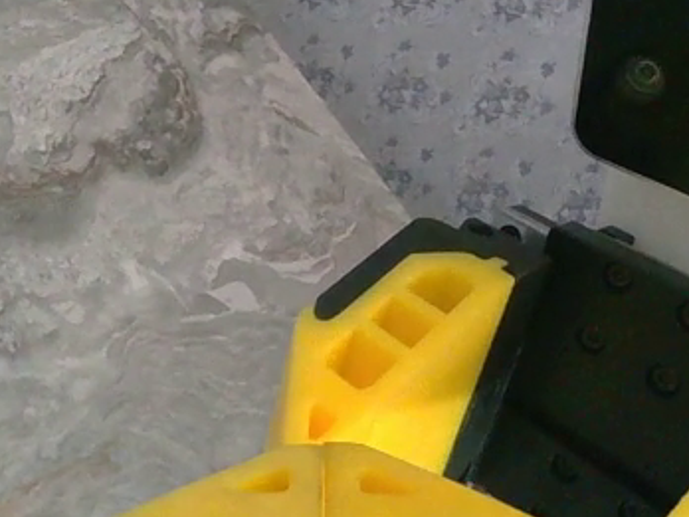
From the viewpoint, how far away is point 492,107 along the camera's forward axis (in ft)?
2.005

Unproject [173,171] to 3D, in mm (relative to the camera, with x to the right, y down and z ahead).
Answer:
(-104, -53, 463)

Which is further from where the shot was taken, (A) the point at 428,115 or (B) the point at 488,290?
(A) the point at 428,115

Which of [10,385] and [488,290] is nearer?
[488,290]

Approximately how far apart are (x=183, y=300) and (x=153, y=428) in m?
0.077

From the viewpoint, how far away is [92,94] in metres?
0.442

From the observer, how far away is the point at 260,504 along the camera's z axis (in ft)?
0.251

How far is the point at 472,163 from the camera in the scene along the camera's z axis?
0.630 meters

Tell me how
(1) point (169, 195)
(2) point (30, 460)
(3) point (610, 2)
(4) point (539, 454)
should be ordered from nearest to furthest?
(3) point (610, 2) < (4) point (539, 454) < (2) point (30, 460) < (1) point (169, 195)

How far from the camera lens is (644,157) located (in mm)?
136

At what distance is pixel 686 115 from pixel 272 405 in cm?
34.1

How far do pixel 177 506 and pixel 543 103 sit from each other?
0.560 m

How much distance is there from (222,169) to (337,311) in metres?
0.378

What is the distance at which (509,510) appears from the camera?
0.076m

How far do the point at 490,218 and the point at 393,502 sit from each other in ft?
1.900

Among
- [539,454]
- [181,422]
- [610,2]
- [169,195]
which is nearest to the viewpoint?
[610,2]

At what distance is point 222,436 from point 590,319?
286mm

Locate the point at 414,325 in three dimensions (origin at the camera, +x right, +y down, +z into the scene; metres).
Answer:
(0.012, 0.011, 0.136)

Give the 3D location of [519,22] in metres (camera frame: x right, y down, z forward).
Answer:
(0.130, -0.175, 0.573)

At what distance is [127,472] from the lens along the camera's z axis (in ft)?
1.156

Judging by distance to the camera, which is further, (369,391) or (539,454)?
(539,454)

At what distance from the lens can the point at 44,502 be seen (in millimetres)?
318

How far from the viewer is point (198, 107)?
511 mm
